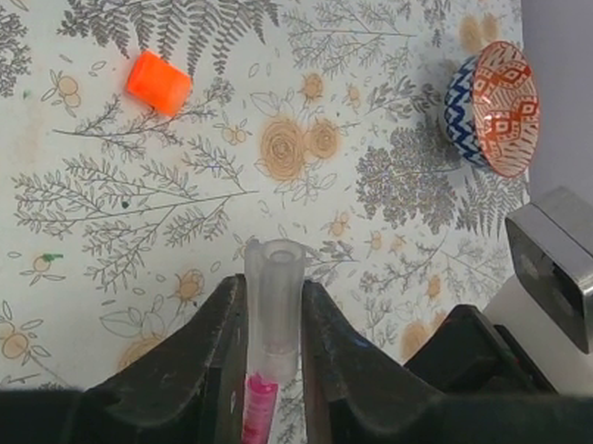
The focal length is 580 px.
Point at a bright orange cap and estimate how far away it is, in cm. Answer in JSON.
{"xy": [161, 86], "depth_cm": 32.2}
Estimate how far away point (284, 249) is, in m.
0.14
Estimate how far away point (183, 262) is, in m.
0.35
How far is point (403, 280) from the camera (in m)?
0.49
